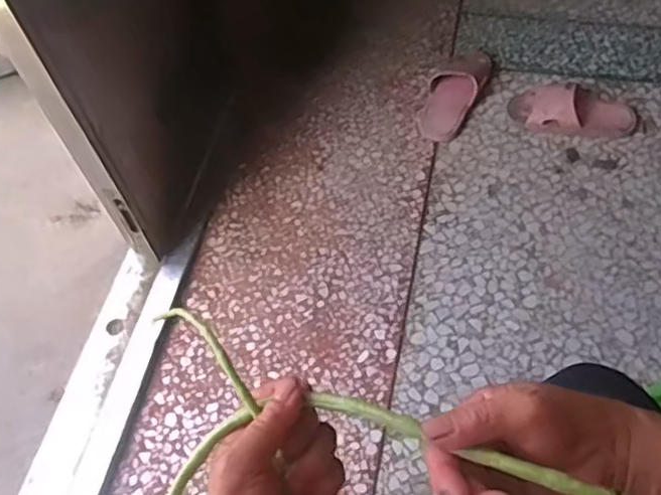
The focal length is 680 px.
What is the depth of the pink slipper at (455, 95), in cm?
118.5
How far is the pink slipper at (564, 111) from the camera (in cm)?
114.9
